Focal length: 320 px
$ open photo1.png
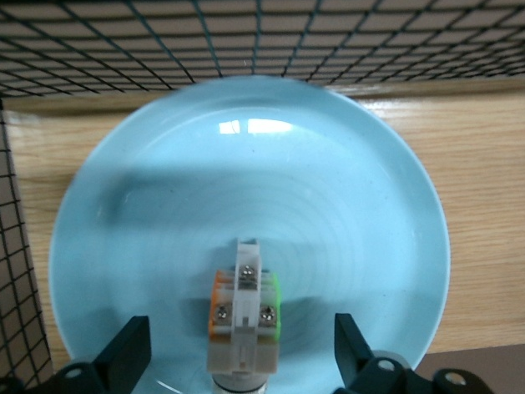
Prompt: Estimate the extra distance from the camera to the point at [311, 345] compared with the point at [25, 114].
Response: Behind the point at [25, 114], at a greater camera distance, sits the point at [311, 345], by 1.0 in.

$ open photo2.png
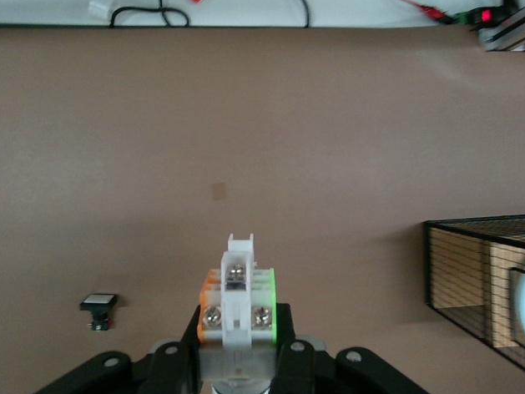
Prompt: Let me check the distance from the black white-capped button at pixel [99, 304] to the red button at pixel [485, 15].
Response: The distance of the black white-capped button at pixel [99, 304] from the red button at pixel [485, 15] is about 32.5 in.

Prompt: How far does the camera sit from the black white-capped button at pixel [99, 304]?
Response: The distance between the lens and the black white-capped button at pixel [99, 304] is 21.3 in.

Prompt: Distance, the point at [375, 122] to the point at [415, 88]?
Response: As the crow flies, the point at [375, 122] to the point at [415, 88] is 3.7 in.

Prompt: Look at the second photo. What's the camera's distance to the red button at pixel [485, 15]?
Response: The red button at pixel [485, 15] has a depth from the camera of 21.9 in.

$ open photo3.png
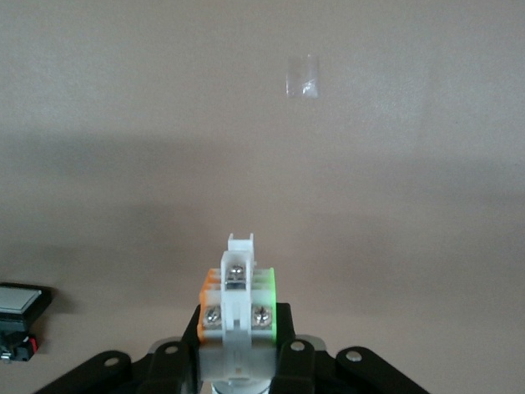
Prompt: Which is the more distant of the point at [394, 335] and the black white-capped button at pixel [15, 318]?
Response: Of the point at [394, 335] and the black white-capped button at pixel [15, 318], the one with the larger depth is the point at [394, 335].

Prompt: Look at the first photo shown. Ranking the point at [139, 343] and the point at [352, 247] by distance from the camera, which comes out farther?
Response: Between the point at [139, 343] and the point at [352, 247], the more distant from the lens is the point at [352, 247].

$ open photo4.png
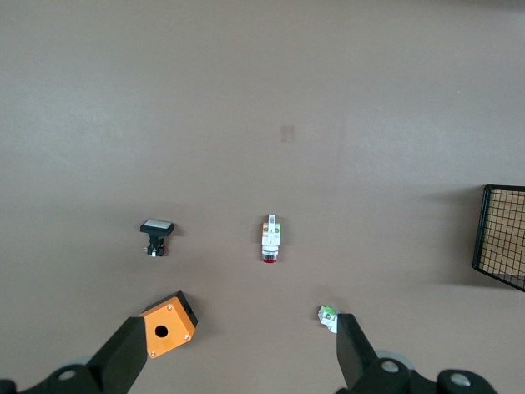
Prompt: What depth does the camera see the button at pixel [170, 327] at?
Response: The button at pixel [170, 327] appears at a camera distance of 20.8 in.

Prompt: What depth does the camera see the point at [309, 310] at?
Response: From the lens, the point at [309, 310] is about 23.5 in away.

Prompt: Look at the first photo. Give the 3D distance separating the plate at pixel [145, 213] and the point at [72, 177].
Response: distance from the plate at pixel [145, 213] to the point at [72, 177] is roughly 1.5 in

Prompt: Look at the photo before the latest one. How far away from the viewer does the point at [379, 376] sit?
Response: The point at [379, 376] has a depth from the camera of 3.8 in.

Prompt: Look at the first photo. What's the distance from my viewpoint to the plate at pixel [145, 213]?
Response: The plate at pixel [145, 213] sits 6.2 in from the camera.

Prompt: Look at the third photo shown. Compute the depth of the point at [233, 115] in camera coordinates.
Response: The point at [233, 115] lies at roughly 9.3 in from the camera.

